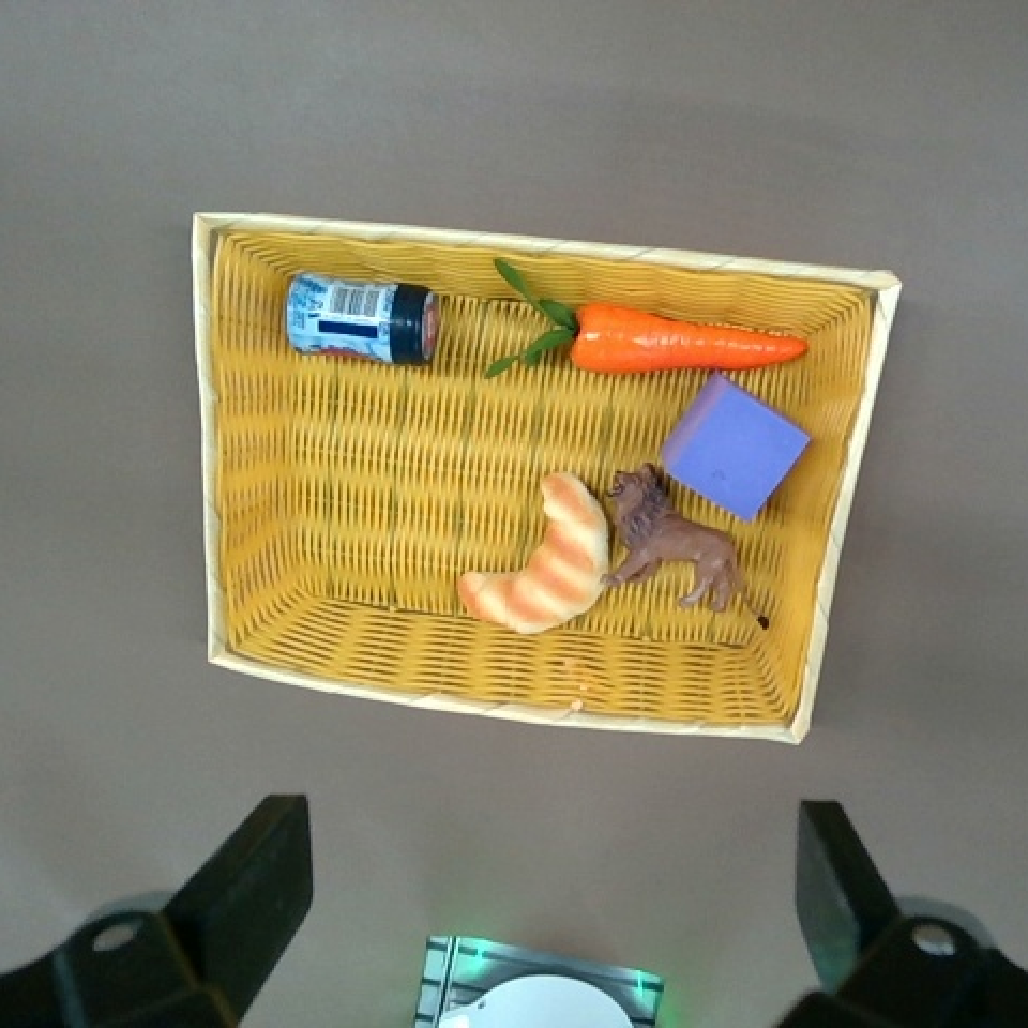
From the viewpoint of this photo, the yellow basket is 55 cm away.
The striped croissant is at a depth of 53 cm.
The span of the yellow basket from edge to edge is 38 cm.
